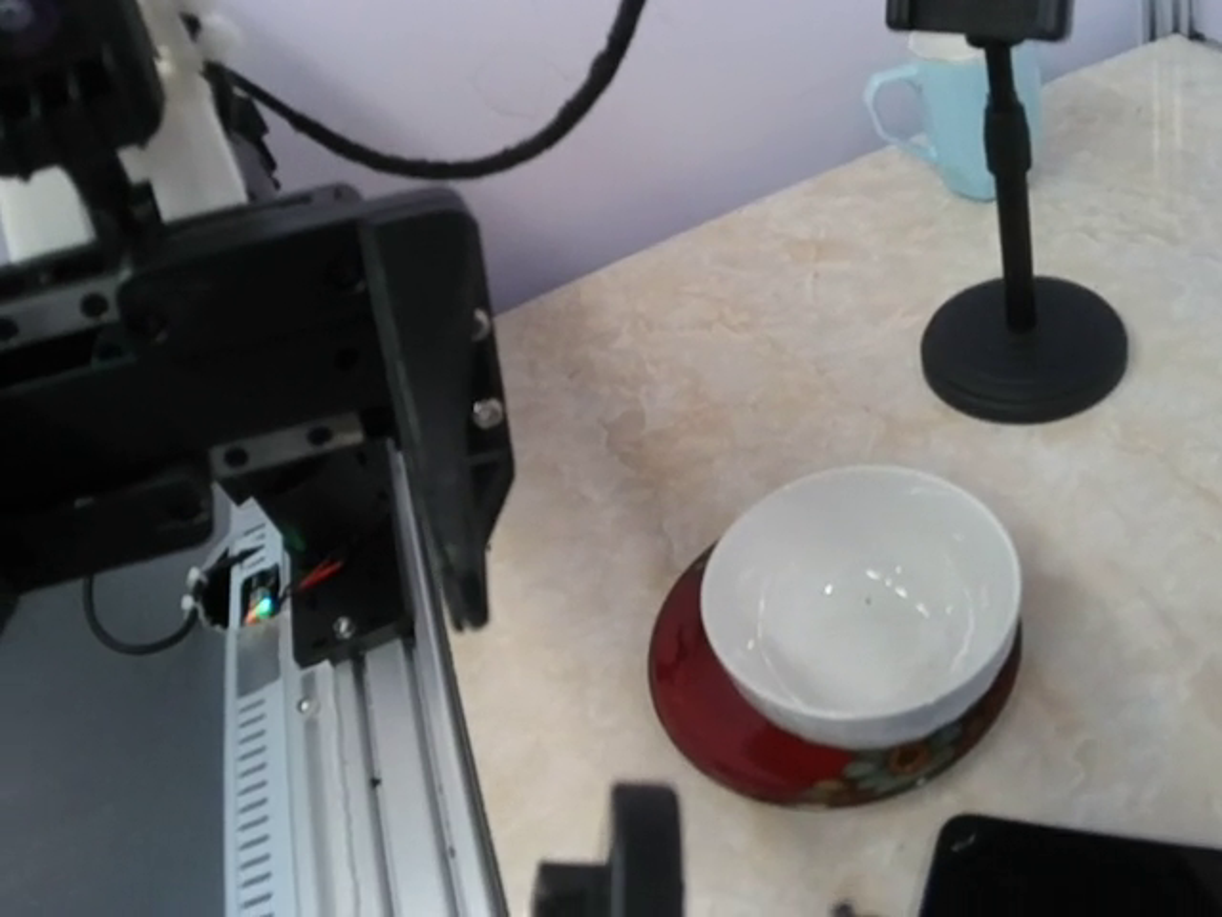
Input: Determine the physical width of the bowl at pixel <863, 591>.
Output: About 12cm.
Input: Which one's nearer, the red plate at pixel <760, 763> or the stand at pixel <1024, 348>?
Output: The red plate.
Input: Which is nearest the camera out of the bowl at pixel <863, 591> and the phone at pixel <999, 868>?
Output: The phone.
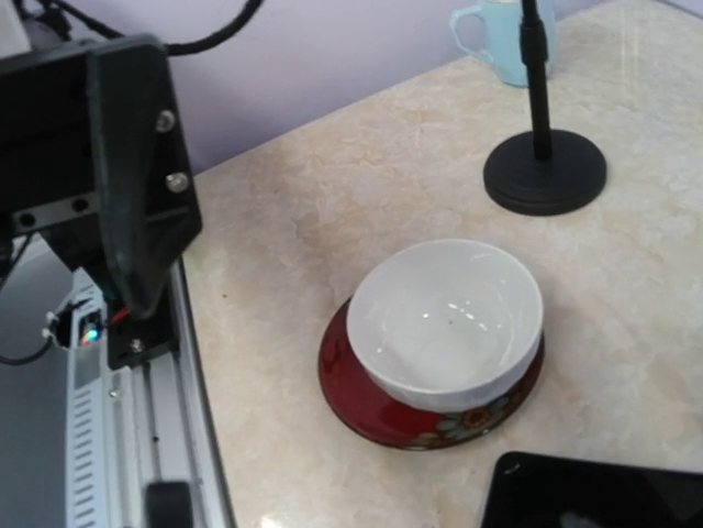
Input: Which one's nearer, the stand at pixel <545, 171> or the phone at pixel <538, 490>?
Output: The phone.
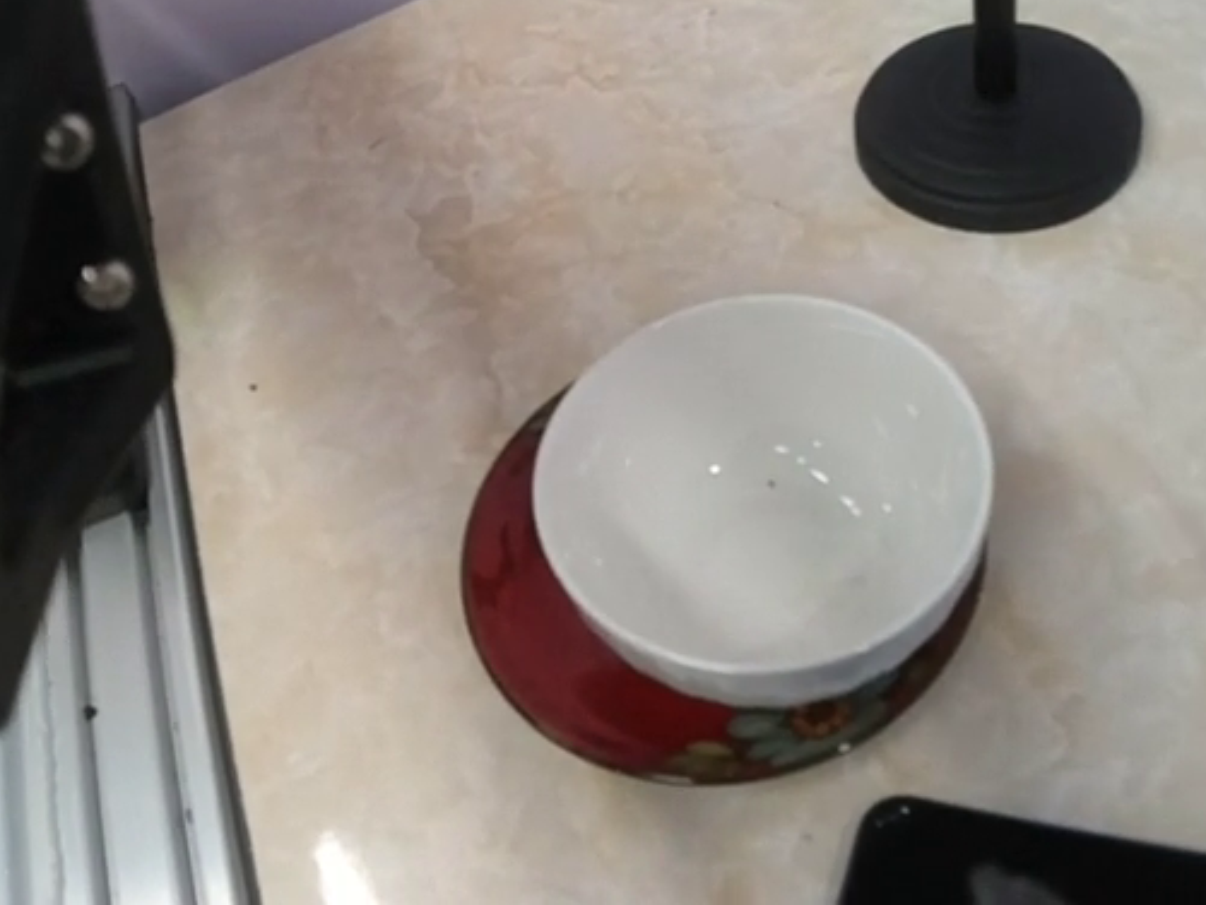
Input: Which one's nearer, the phone at pixel <920, 850> or the bowl at pixel <766, 472>?
Output: The phone.
